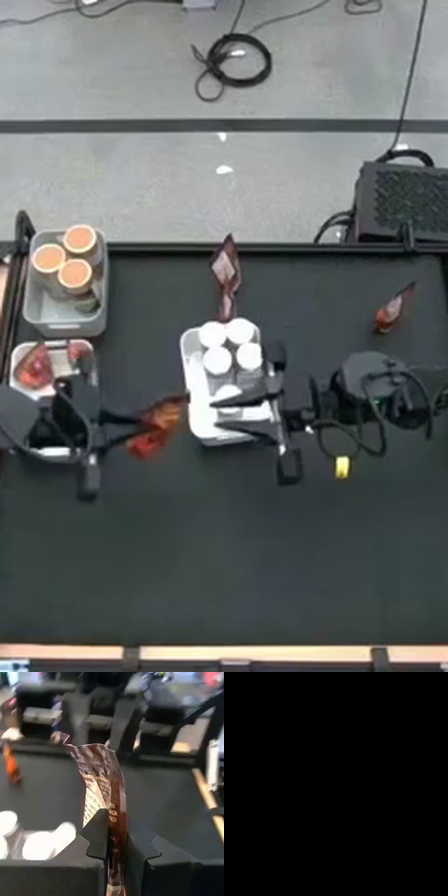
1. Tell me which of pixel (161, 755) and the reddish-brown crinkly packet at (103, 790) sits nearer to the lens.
reddish-brown crinkly packet at (103, 790)
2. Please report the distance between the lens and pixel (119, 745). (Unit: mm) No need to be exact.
174
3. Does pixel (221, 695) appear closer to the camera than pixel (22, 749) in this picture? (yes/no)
yes
